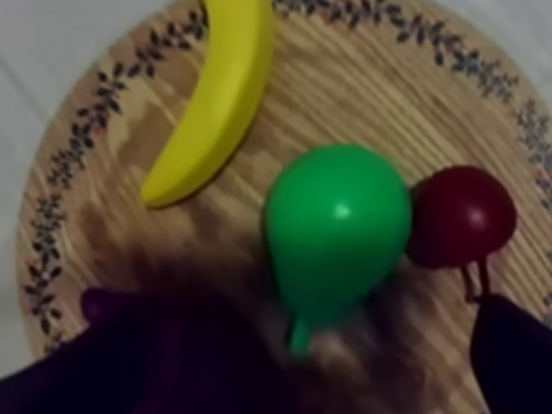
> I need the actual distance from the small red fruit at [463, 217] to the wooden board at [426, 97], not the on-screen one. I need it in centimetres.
Approximately 8.5 centimeters.
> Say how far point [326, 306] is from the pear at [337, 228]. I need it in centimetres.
Approximately 3.7 centimeters.
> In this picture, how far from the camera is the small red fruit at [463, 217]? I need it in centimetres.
Approximately 20.9 centimeters.
